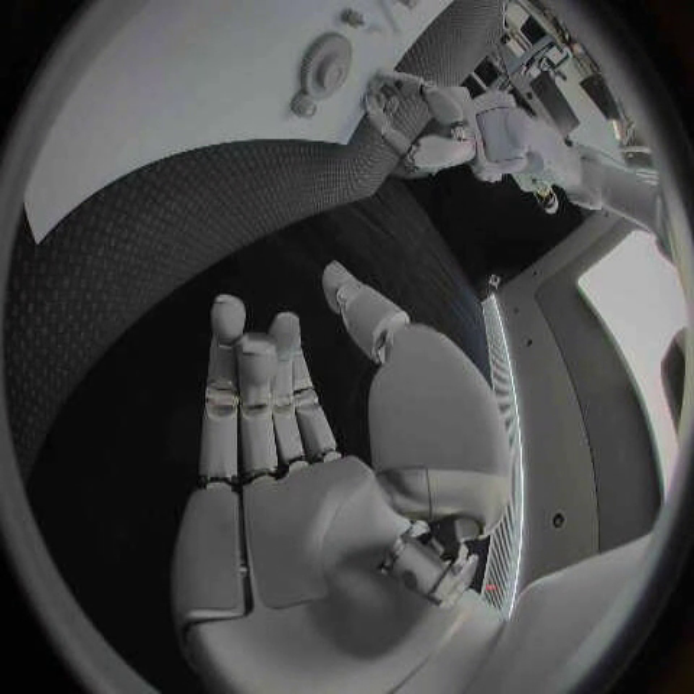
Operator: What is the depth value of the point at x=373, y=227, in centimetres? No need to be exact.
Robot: It's 117 cm away.
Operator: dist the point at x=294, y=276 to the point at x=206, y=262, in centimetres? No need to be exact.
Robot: ~55 cm
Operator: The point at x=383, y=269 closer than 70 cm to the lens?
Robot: No
